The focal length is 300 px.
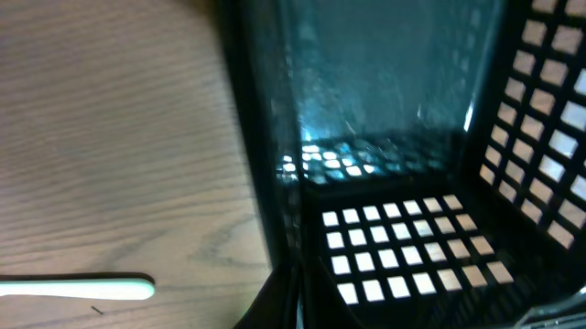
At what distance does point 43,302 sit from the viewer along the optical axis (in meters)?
0.23

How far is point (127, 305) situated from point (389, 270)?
21.6 cm

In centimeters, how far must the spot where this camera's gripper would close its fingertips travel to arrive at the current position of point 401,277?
8.1

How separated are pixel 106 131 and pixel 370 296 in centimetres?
16.0

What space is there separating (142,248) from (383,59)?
0.646ft

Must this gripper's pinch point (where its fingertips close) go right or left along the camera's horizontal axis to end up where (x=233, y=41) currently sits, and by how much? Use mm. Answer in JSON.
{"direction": "left", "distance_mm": 28}

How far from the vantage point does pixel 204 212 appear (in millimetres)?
194

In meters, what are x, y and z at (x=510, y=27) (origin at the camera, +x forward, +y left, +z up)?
(0.141, -0.103, 0.066)

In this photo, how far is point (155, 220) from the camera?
19.4 cm

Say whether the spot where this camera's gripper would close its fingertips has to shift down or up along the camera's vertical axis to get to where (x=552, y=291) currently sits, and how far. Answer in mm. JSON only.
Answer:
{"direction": "down", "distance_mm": 24}

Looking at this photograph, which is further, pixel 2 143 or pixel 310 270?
pixel 2 143

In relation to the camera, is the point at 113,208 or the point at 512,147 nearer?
the point at 512,147

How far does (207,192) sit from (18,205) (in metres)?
0.11

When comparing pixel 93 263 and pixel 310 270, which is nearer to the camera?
pixel 310 270

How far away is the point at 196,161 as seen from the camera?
172 mm

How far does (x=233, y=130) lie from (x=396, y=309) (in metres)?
0.12

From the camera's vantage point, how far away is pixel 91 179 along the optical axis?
173 millimetres

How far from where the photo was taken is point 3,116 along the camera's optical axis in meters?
0.15

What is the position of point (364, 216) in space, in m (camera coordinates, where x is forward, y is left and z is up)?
(0.181, -0.042, -0.031)

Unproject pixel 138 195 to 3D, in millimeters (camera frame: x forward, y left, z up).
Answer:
(181, 96, -19)

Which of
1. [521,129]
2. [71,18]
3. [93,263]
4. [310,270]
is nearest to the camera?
[310,270]

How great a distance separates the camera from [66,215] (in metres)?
0.19

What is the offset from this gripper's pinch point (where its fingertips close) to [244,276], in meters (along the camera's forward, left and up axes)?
(0.138, 0.039, -0.054)

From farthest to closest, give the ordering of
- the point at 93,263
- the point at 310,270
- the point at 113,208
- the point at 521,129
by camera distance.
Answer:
1. the point at 93,263
2. the point at 113,208
3. the point at 521,129
4. the point at 310,270

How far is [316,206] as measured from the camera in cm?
18.8

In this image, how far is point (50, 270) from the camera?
21.2 centimetres

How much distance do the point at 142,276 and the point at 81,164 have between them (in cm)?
10.2
